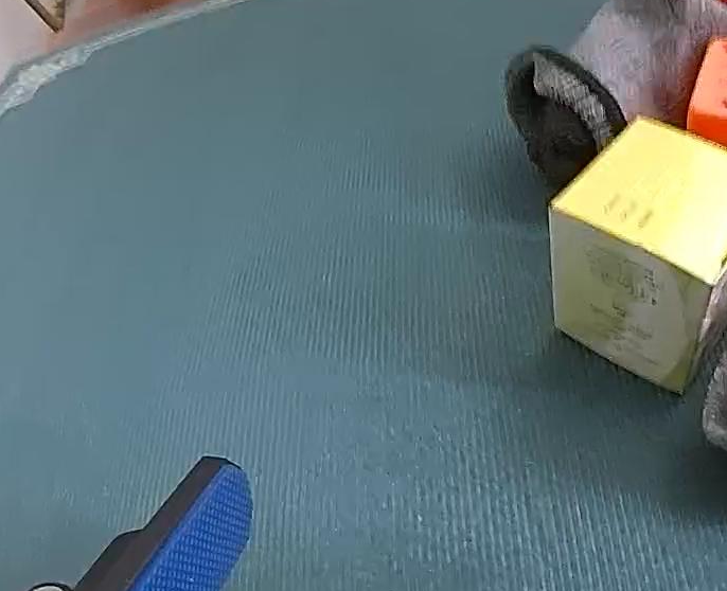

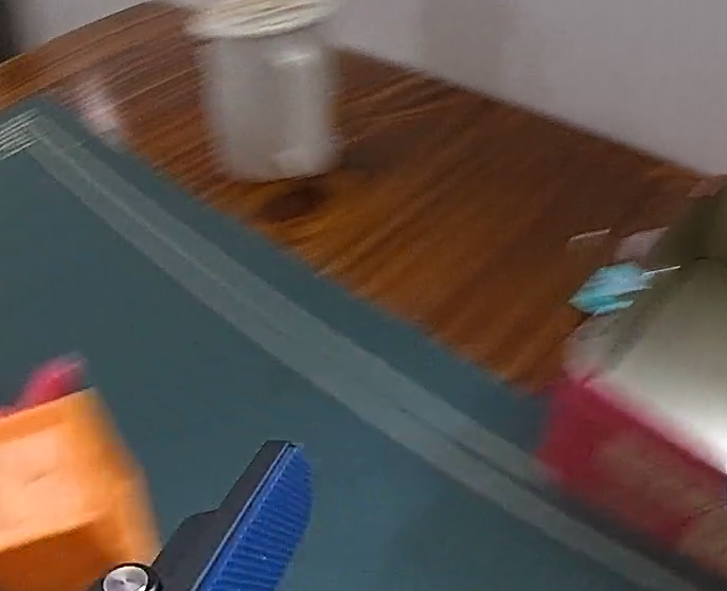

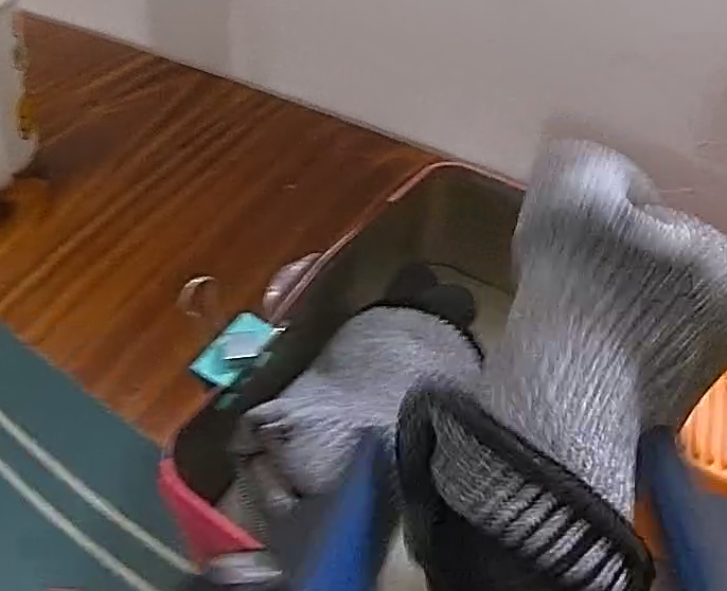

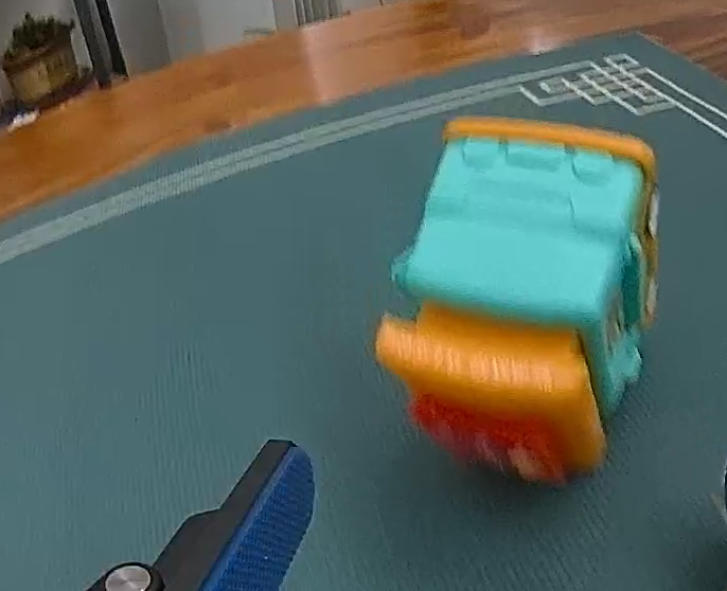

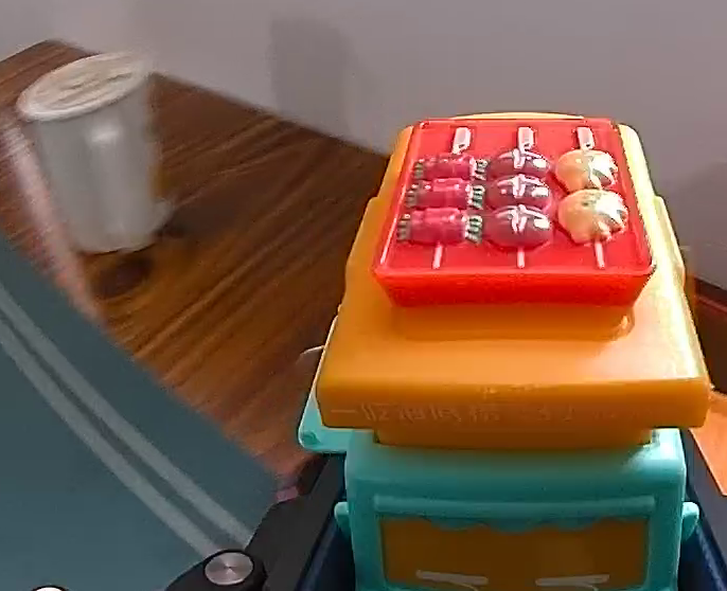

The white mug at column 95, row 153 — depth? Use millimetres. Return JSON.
{"value_mm": 326}
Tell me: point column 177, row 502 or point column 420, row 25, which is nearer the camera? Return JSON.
{"value": "point column 177, row 502"}
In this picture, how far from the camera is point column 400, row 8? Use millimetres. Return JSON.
{"value_mm": 370}
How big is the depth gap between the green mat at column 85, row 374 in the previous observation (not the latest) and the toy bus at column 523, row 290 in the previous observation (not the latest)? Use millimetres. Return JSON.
{"value_mm": 110}
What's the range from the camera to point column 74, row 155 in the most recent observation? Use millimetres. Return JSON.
{"value_mm": 328}
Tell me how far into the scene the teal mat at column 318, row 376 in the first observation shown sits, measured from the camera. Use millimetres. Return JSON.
{"value_mm": 204}
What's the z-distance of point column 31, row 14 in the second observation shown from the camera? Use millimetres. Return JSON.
{"value_mm": 1118}
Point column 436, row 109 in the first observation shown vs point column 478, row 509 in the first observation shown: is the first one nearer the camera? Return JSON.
{"value": false}
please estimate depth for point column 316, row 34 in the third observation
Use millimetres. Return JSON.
{"value_mm": 369}
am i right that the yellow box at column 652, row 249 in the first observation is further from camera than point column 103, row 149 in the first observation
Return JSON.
{"value": false}
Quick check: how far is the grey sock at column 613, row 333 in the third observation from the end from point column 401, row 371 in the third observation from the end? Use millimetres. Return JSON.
{"value_mm": 90}
